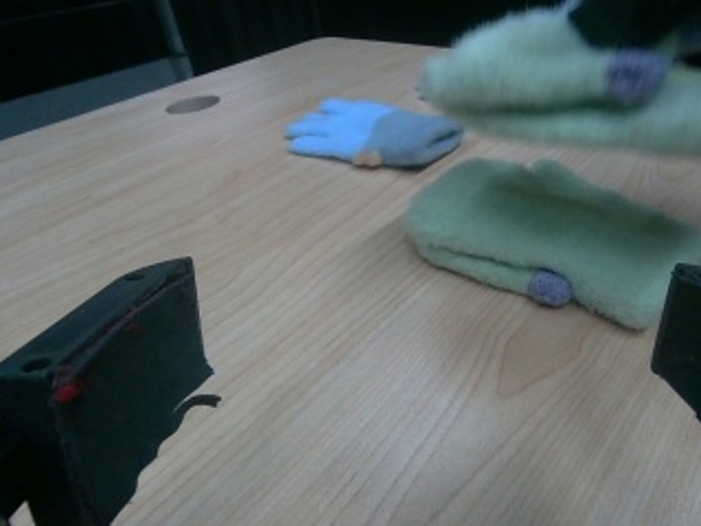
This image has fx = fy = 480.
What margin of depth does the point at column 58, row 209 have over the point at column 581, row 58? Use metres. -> 0.168 m.
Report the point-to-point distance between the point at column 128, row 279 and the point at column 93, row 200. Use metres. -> 0.261 m.
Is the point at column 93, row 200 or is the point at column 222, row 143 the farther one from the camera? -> The point at column 222, row 143.
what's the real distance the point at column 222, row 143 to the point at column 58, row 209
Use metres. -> 0.117 m.
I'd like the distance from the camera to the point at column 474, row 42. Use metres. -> 0.154 m.
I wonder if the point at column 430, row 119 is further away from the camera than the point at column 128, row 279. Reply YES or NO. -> YES.
